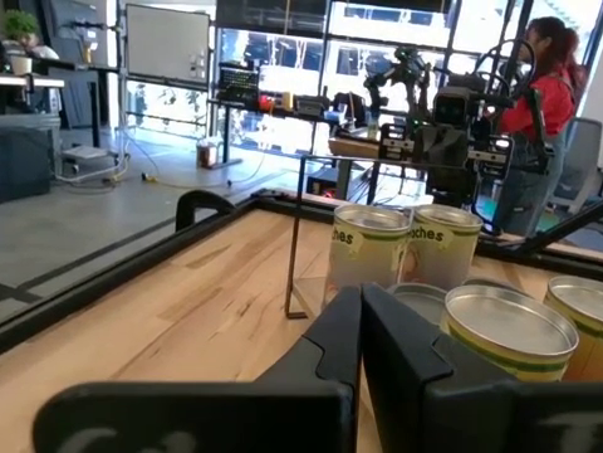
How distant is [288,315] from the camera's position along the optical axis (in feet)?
1.50

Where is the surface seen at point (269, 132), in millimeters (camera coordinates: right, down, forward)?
(-388, -1147, 5032)

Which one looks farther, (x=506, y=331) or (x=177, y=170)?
(x=177, y=170)

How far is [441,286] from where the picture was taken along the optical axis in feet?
1.28

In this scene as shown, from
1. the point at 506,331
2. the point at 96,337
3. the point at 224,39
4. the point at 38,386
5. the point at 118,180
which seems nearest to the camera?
the point at 506,331

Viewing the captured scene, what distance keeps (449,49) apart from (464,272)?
168.07 inches

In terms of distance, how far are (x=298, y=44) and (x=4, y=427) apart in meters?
4.50

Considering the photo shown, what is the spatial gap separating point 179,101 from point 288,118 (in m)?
1.30

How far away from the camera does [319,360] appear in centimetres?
6.4

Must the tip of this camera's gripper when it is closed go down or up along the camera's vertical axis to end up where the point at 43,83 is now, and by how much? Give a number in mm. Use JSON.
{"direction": "up", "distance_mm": 1167}

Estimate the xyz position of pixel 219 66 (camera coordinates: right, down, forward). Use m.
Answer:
(-0.874, -1.710, 4.393)

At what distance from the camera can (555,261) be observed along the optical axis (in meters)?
0.69

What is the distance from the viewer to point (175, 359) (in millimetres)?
368

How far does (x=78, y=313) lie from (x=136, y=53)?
4718 millimetres

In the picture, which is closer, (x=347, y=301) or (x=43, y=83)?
(x=347, y=301)

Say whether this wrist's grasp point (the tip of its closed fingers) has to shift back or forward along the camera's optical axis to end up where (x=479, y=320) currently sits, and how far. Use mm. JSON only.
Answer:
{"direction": "forward", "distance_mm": 96}

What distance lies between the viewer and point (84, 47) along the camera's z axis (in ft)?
13.29

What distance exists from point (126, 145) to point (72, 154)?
106.3cm

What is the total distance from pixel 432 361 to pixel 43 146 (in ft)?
12.81

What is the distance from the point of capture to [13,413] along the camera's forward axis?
29.5cm

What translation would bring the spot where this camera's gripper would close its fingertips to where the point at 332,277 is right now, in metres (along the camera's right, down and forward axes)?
(0.013, 0.026, 0.257)

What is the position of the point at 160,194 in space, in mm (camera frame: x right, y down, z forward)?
(-1264, -287, 3713)

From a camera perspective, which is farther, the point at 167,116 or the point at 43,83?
the point at 167,116

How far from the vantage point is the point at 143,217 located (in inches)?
124.32

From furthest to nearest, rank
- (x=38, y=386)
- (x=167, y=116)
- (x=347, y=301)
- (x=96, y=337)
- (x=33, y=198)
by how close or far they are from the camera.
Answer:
1. (x=167, y=116)
2. (x=33, y=198)
3. (x=96, y=337)
4. (x=38, y=386)
5. (x=347, y=301)

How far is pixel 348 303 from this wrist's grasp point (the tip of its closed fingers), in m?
0.02

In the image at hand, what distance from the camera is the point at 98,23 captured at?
163.68 inches
